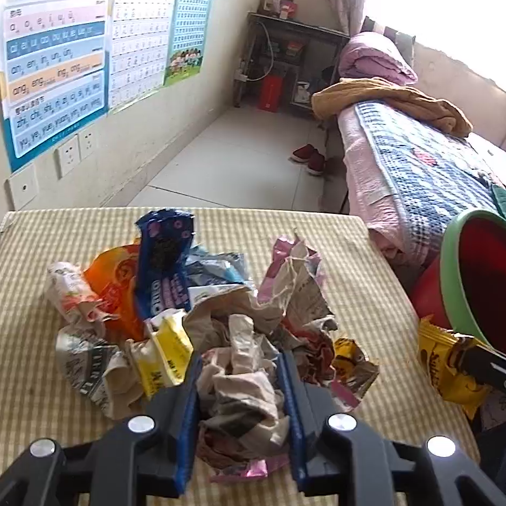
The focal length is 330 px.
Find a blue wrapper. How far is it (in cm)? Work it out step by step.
Pixel: (165, 230)
Endpoints: (138, 263), (185, 264)
Size in the image = sqrt((185 - 138)^2 + (264 - 263)^2) = 47 px
True size: about 4.4 cm
Distance = focal length * true size / size in the image = 330 * 4.4 / 47 = 30.9 cm
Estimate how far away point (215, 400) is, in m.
0.095
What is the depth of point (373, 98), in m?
1.200
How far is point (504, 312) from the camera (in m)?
0.426
